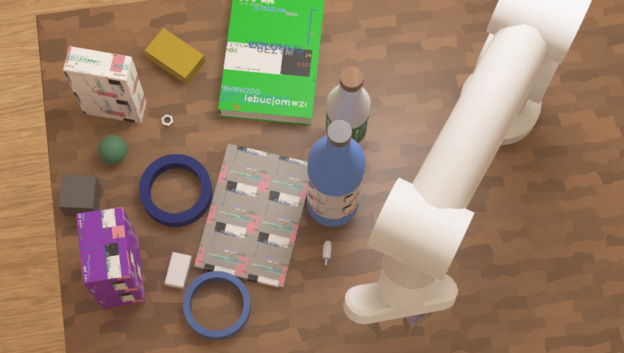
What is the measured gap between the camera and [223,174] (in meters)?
1.747

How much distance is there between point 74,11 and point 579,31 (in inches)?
30.54

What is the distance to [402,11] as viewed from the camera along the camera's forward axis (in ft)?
6.043

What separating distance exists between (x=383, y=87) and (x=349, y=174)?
0.970 feet

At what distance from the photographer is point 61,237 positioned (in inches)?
67.95

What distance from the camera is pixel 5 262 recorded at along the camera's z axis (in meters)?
2.648

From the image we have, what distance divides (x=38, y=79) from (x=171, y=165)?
114.4 centimetres

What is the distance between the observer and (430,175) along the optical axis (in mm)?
1409

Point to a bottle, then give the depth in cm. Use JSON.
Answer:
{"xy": [335, 176], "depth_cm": 154.0}

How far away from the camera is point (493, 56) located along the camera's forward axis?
1422 millimetres

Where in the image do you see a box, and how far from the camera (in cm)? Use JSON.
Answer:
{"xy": [105, 84], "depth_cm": 164.7}

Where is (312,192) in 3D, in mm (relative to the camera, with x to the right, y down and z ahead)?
(1, 22, 1629)

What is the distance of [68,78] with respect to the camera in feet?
5.417

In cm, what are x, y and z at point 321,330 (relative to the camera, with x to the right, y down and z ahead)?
(1.3, 21.8, 168.9)

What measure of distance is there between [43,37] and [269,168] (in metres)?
0.407

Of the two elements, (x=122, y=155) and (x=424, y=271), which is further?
(x=122, y=155)

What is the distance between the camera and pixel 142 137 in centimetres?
177.4

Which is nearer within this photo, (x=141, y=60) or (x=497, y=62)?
(x=497, y=62)

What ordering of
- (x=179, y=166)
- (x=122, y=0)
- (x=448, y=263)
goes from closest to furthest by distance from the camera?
(x=448, y=263), (x=179, y=166), (x=122, y=0)
